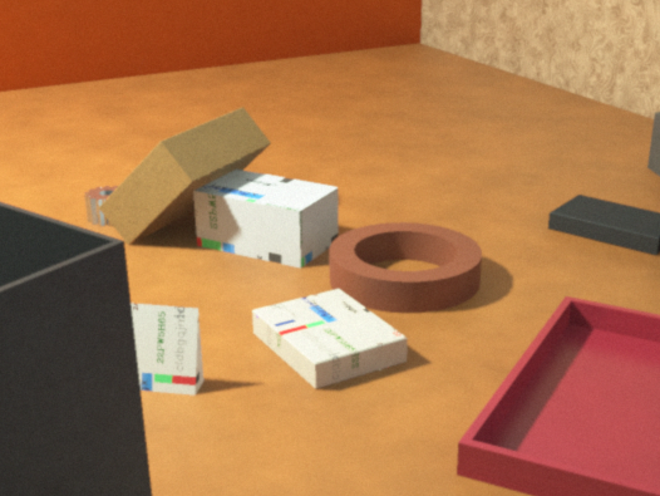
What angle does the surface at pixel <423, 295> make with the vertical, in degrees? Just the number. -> 0
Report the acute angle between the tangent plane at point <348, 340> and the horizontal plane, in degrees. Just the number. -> 0
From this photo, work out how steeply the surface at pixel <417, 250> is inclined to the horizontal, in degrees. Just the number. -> 90
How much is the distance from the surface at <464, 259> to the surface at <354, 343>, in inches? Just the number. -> 6
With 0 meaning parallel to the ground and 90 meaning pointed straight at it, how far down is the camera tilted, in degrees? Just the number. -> 23
